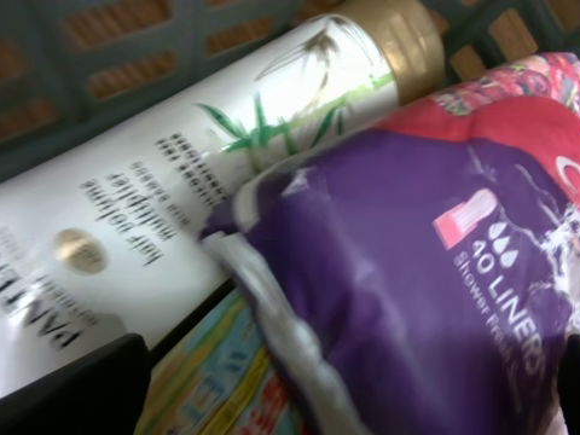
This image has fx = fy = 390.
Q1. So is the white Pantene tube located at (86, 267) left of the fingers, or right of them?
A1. Left.

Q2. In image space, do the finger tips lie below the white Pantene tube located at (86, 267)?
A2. Yes.

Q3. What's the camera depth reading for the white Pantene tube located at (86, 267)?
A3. 9.6 cm.

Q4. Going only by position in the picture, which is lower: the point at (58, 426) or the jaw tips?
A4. The point at (58, 426).

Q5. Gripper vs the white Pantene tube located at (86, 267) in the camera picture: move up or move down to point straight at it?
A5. Up.

